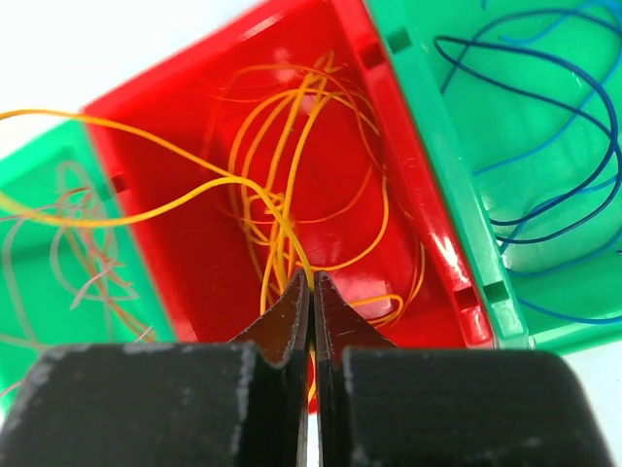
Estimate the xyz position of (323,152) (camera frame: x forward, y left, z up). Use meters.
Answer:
(0.207, -0.004, 0.046)

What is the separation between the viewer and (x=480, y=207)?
0.12m

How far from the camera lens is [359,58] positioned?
0.13 metres

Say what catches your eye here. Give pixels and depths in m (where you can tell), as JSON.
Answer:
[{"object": "orange cable", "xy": [224, 180]}, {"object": "red bin", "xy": [175, 263], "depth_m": 0.165}]

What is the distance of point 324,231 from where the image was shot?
215mm

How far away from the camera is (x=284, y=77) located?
179mm

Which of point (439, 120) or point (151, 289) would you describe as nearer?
point (439, 120)

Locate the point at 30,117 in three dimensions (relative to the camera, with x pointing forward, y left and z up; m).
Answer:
(0.266, 0.201, 0.084)

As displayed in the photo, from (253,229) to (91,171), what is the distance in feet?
0.29

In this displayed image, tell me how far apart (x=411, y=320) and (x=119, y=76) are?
23.6 centimetres

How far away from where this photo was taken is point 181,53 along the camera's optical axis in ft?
0.46

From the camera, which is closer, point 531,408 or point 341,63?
point 531,408

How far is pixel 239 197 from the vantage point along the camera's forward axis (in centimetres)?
22.0

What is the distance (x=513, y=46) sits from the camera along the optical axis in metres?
0.18

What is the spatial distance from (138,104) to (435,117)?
11.5 cm

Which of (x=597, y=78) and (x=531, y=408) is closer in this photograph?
(x=531, y=408)

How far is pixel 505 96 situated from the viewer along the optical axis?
18.3 cm

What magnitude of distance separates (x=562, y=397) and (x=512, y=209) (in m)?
0.18
